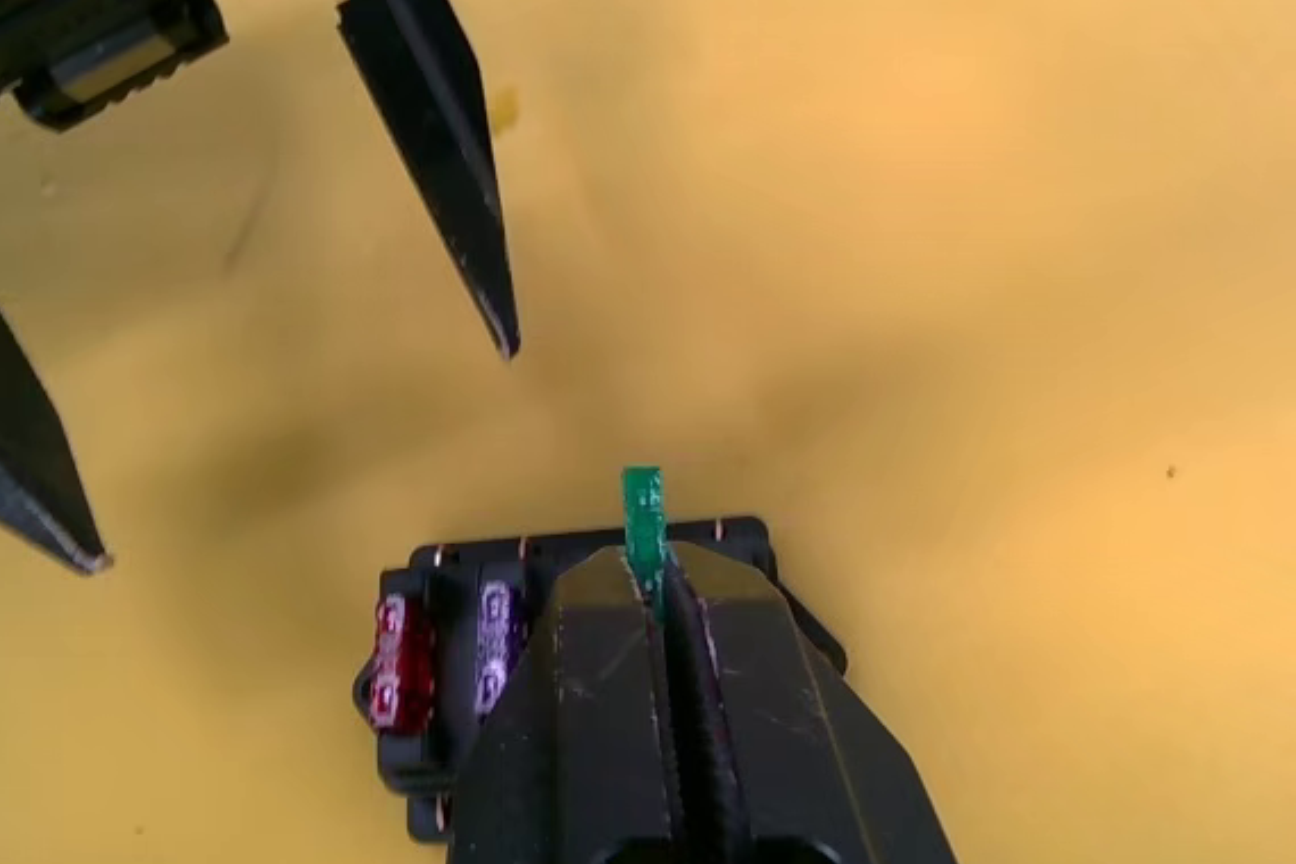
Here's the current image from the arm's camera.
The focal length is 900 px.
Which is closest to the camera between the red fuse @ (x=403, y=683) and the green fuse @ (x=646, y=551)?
the green fuse
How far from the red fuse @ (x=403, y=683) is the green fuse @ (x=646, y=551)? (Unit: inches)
2.5 inches
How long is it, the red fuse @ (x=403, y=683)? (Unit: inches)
0.8 inches
